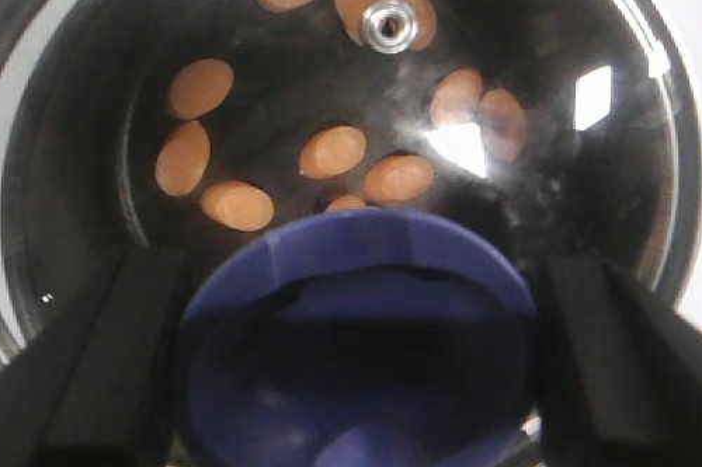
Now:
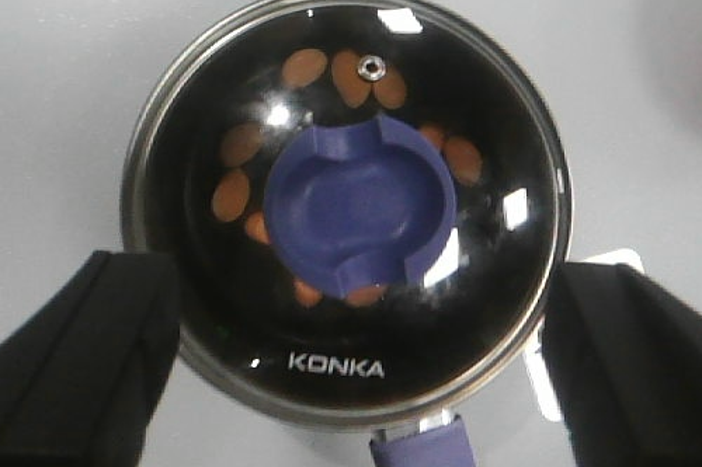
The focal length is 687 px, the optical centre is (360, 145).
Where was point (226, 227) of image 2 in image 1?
[176, 203]
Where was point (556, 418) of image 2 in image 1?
hidden
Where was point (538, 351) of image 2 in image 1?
hidden
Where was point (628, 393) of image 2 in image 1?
on the gripper
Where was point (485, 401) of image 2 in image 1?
hidden
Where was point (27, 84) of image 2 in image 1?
out of view
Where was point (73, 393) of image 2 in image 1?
on the gripper
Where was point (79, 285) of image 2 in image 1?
on the gripper
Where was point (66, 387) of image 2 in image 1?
on the gripper
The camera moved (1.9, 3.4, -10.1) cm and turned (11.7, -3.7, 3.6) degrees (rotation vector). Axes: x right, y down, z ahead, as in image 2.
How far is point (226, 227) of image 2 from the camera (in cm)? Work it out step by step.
Match in image 1: (176, 203)
Lens distortion: small
Without the rotation = (176, 203) rotated by (-11.7, 3.7, -3.6) degrees = (225, 357)
Parallax in y = 357 - 227 = 130 px
Pixels from centre = 357 - 145 = 212 px
Depth = (focal length × move down - pixels from centre × move ahead) / parallax = (687 × 3.4 - 212 × (-10.1)) / 130 = (2335.8 - (-2141.2)) / 130 = 4477 / 130 = 34.4 cm
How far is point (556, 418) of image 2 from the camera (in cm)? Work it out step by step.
Match in image 1: hidden, so can't triangulate
Depth by eye ≈ 35.5 cm
